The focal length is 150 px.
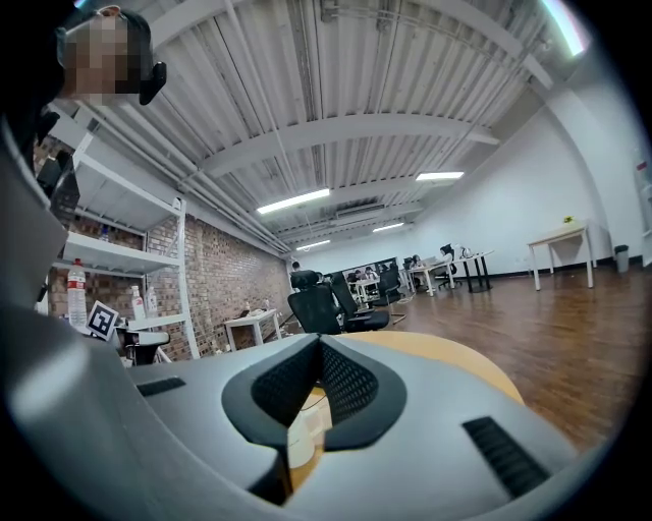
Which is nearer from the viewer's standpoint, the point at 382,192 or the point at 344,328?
the point at 344,328

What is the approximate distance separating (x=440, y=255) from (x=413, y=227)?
46.50 inches

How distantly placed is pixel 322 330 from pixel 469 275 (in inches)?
128.42

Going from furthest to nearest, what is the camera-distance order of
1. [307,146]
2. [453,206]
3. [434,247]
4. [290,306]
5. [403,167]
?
[434,247] > [453,206] > [403,167] > [307,146] > [290,306]

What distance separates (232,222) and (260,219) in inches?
24.60

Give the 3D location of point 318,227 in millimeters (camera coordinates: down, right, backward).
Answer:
(-925, -222, -4324)

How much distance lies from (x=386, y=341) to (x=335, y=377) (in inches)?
24.94

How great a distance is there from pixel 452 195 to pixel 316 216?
11.930ft

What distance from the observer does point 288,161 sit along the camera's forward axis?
81.56 inches

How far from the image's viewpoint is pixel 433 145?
207.5 centimetres

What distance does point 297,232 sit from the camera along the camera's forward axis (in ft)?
14.331

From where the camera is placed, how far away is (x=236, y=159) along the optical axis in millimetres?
1527

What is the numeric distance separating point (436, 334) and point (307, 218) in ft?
11.829

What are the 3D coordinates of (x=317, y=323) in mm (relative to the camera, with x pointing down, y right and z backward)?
(578, -80, -1342)

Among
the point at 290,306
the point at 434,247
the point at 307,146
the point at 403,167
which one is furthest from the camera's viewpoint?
the point at 434,247

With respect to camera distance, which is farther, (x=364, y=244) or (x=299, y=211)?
(x=364, y=244)

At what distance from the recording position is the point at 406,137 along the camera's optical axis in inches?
75.86

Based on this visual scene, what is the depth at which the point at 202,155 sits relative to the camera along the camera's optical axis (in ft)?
4.736

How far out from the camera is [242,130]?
1.361 m

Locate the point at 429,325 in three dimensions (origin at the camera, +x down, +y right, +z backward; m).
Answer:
(0.941, 1.484, -1.873)

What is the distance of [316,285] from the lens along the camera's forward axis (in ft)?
5.318

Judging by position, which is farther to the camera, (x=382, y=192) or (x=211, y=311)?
(x=382, y=192)

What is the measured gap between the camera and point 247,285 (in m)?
2.901
